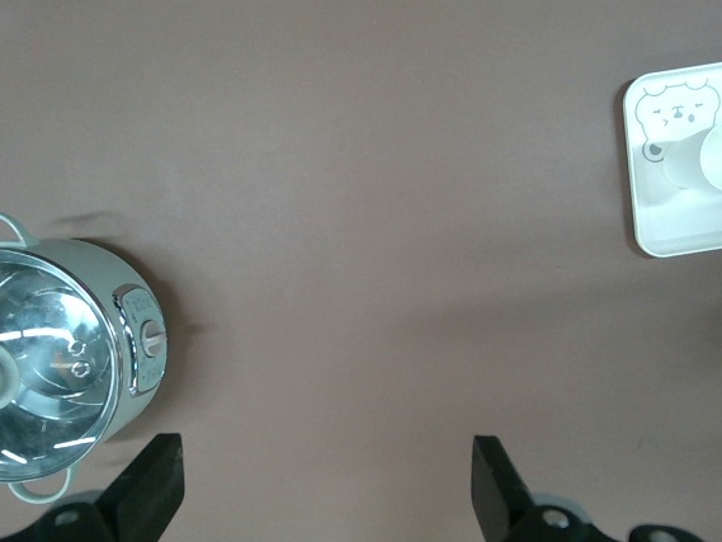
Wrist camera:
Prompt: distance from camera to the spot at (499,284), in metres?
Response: Its depth is about 0.619 metres.

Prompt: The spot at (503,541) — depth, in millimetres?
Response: Approximately 96 millimetres.

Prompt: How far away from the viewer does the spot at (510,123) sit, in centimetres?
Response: It's roughly 60.0 centimetres from the lens.

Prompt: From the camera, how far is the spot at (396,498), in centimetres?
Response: It's roughly 64.5 centimetres from the lens.

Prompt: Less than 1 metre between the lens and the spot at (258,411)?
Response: yes

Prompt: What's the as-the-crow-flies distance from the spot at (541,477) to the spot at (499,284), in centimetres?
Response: Somewhere around 26.4 centimetres.

